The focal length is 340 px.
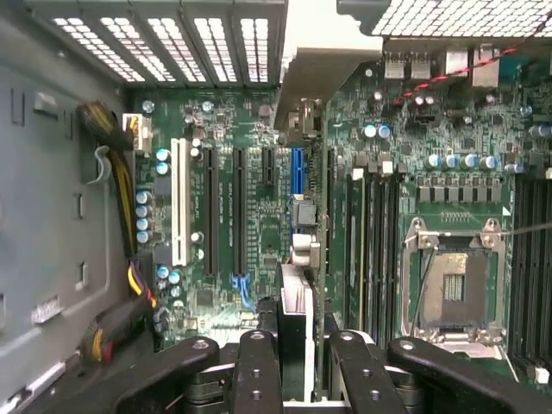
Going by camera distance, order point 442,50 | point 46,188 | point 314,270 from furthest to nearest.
1. point 442,50
2. point 46,188
3. point 314,270

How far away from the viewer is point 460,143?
9.60 inches

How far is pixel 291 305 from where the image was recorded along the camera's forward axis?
0.402 ft

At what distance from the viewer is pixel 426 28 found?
0.641ft

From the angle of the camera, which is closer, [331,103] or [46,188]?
[46,188]

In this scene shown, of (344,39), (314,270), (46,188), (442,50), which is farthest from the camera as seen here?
(442,50)

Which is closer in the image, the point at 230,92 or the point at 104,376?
the point at 104,376

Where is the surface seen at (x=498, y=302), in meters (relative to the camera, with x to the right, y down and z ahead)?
(0.165, 0.067, 0.249)

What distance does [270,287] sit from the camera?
24.6 cm

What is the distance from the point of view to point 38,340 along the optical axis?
0.150 m

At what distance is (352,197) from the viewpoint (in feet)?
0.789

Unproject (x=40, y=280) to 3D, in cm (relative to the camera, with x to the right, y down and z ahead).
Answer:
(-10.7, 3.2, 15.2)

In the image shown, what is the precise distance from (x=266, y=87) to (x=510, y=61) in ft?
0.553

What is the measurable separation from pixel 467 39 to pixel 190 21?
16.7cm

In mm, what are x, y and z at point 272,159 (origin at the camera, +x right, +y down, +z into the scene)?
(-2, -35, 235)

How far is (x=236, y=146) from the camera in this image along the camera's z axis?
24.1cm

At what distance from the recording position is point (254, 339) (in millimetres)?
108

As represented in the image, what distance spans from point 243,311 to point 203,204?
82mm

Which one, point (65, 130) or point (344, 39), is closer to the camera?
point (344, 39)

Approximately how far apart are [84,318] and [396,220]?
0.678ft

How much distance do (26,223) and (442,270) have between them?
0.831ft

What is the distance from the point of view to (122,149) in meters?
0.188

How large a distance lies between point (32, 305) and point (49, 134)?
79 mm
